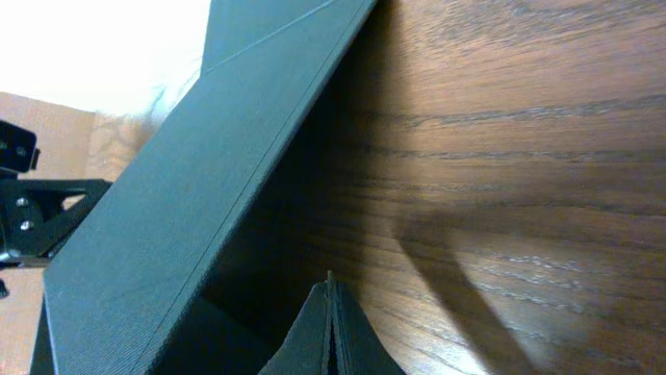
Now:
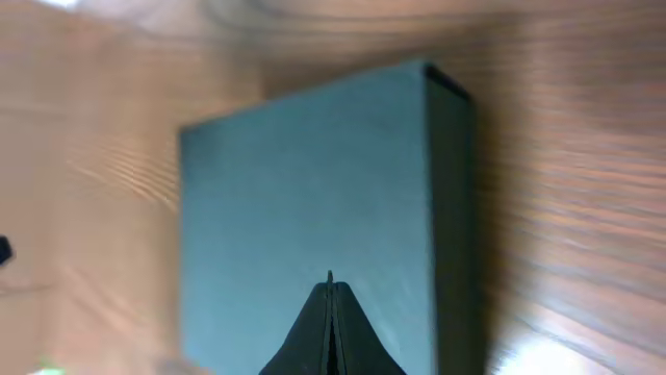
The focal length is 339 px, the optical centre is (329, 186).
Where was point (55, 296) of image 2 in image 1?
out of view
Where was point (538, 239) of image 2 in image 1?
out of view
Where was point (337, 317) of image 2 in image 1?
on the gripper
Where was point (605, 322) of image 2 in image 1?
out of view
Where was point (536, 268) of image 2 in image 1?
out of view
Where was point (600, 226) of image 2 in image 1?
out of view
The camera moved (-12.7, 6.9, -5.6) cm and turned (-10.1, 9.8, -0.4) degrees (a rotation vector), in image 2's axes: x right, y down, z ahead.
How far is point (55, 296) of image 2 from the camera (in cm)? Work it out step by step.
In image 1: out of view, so can't triangulate
Depth by eye ~ 73.9 cm
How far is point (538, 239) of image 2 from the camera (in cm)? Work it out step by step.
In image 1: out of view, so can't triangulate
Depth by eye ~ 18.7 cm
